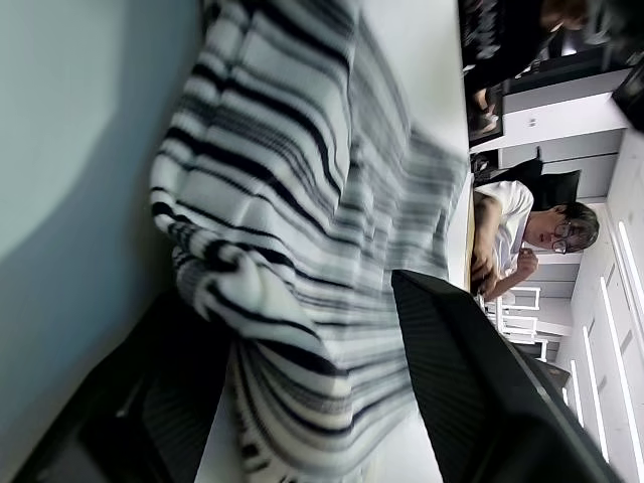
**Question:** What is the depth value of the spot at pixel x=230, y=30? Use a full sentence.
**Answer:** The spot at pixel x=230, y=30 appears at a camera distance of 2.7 inches.

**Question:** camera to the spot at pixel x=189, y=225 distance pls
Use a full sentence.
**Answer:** The estimated depth of the spot at pixel x=189, y=225 from the camera is 2.5 inches.

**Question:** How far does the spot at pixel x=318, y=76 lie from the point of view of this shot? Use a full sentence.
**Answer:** Seen from the camera, the spot at pixel x=318, y=76 lies at a depth of 2.9 inches.

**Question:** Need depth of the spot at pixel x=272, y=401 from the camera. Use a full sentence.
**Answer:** The estimated depth of the spot at pixel x=272, y=401 from the camera is 2.8 inches.

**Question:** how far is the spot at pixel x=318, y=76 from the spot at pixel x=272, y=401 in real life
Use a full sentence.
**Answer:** The straight-line distance between the spot at pixel x=272, y=401 and the spot at pixel x=318, y=76 is 3.1 inches.

